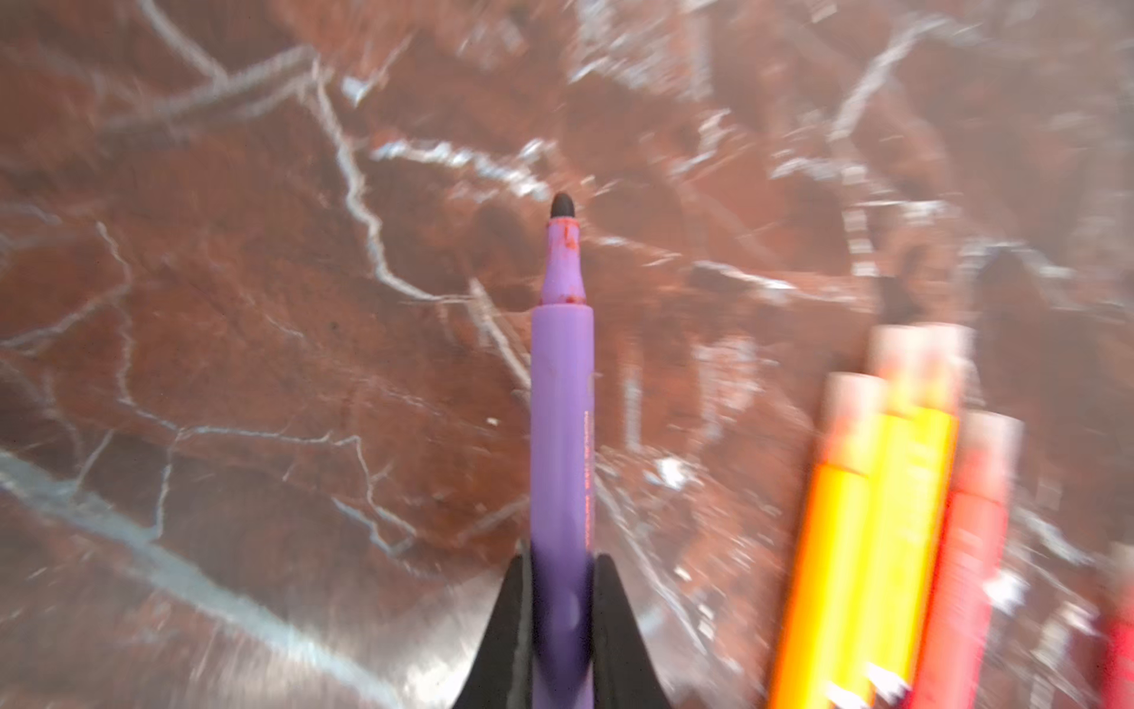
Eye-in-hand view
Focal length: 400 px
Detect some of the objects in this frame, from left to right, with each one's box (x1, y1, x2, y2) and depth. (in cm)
- yellow marker: [768, 373, 885, 709], 13.6 cm
- yellow marker: [830, 326, 926, 709], 15.8 cm
- yellow marker: [871, 324, 971, 703], 15.0 cm
- red marker: [906, 412, 1022, 709], 16.1 cm

